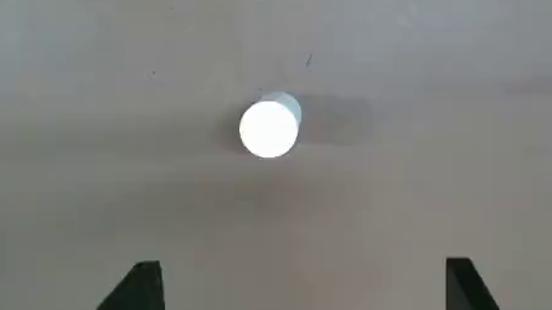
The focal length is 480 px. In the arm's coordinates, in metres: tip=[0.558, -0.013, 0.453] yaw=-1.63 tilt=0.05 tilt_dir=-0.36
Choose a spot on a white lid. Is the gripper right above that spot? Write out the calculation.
White lid: pixel (268, 125)
Going straight down, the gripper lands at: (324, 113)
Offset right in the image ≈ -0.055 m
Offset up in the image ≈ 0.001 m
Image right, in the arm's axes = (cos(yaw), sin(yaw)) = (cos(-1.63), sin(-1.63)) = (-0.059, -0.998)
Image up, in the arm's axes = (-sin(yaw), cos(yaw)) = (0.998, -0.059)
Move = offset right × image right + offset up × image up = -0.055 × (-0.059, -0.998) + 0.001 × (0.998, -0.059) = (0.004, 0.055) m
Goal = tip + move = (0.558, -0.013) + (0.004, 0.055) = (0.562, 0.042) m
Distance to move = √(0.004² + 0.055²) = 0.055 m
Lined up (within 0.02 m)? 0.055 ≥ 0.02, so no
